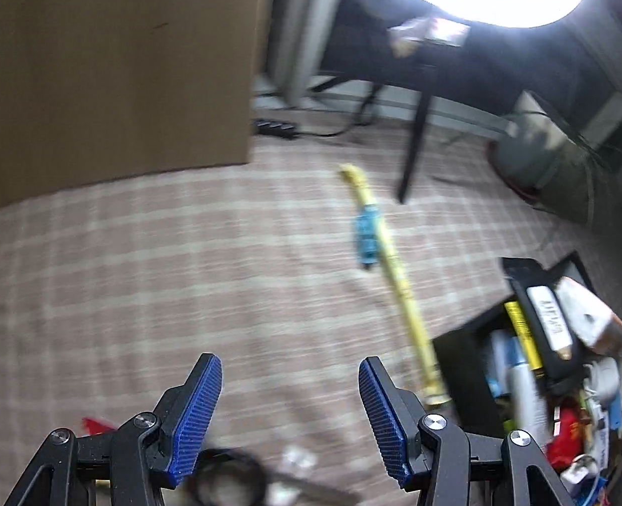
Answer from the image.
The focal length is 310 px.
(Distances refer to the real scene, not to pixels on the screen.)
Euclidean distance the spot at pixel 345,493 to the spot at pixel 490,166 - 19.6 inches
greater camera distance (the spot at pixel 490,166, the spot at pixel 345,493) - The spot at pixel 490,166
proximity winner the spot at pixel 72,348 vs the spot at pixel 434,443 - The spot at pixel 434,443
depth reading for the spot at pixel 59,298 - 7.6 inches
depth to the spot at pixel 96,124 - 8.4 inches
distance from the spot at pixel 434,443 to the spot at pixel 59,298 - 10.9 inches
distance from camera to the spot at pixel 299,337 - 9.1 inches
